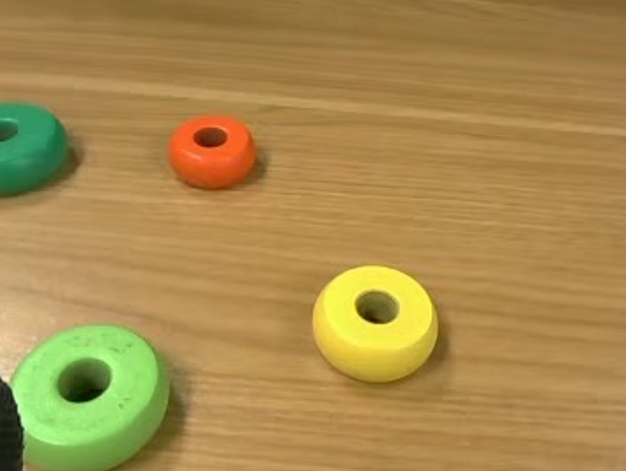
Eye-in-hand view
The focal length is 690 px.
(1) How far does the point at column 331, row 29 lie from the point of view of this shot in metres?
Solution: 0.481 m
(2) Which is farther from the spot the photo was taken from, the point at column 216, row 418 or the point at column 137, row 188?
Solution: the point at column 137, row 188
(3) How far away from the viewer does the point at column 612, row 262 sit in metres?
Solution: 0.325 m
